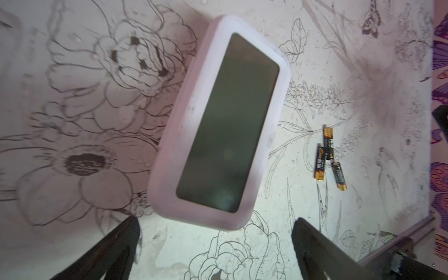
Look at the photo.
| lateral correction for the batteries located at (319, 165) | 14.3 cm to the right |
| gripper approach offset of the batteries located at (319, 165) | 11.5 cm |
